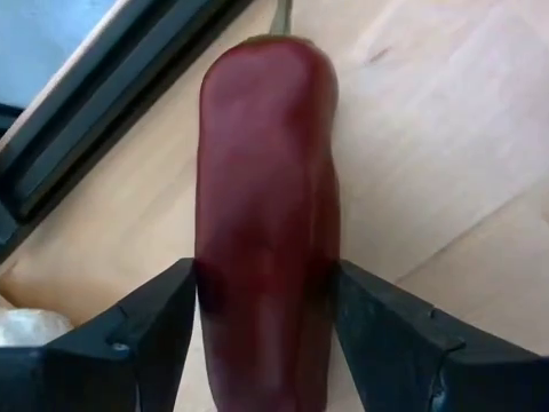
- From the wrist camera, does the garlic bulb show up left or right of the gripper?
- left
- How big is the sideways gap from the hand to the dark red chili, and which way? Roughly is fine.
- left 1 mm
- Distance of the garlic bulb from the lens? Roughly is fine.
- 125 mm
